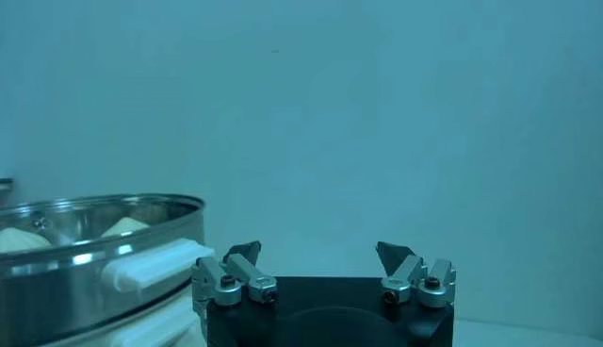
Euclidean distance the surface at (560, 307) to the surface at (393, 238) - 0.27 meters
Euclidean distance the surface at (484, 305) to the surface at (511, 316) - 0.04 meters
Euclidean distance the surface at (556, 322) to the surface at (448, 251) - 0.20 meters
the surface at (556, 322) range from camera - 0.45 meters
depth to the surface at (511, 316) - 0.45 meters
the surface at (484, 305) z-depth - 0.45 meters
